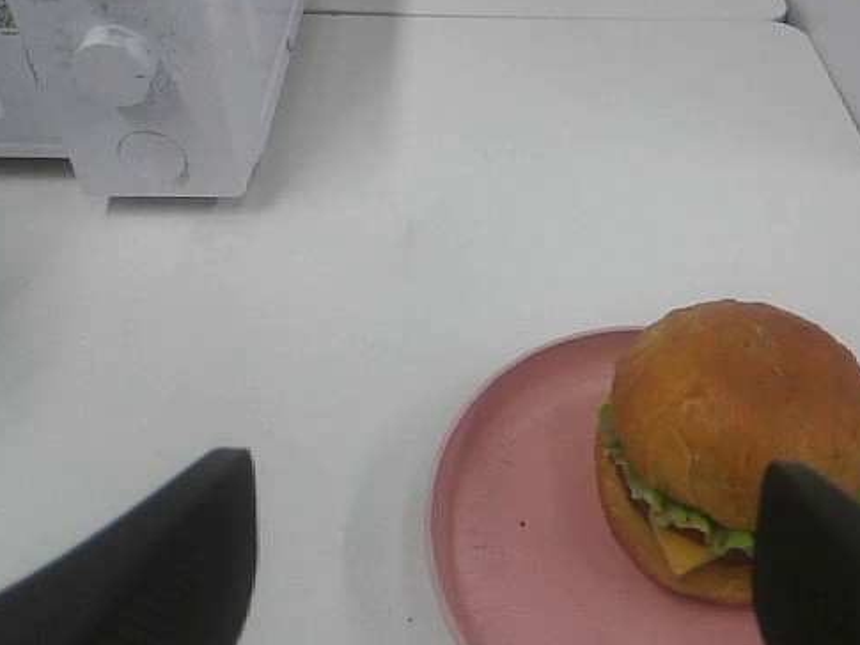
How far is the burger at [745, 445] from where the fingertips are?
210 millimetres

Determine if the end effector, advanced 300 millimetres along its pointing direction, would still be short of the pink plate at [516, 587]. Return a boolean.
false

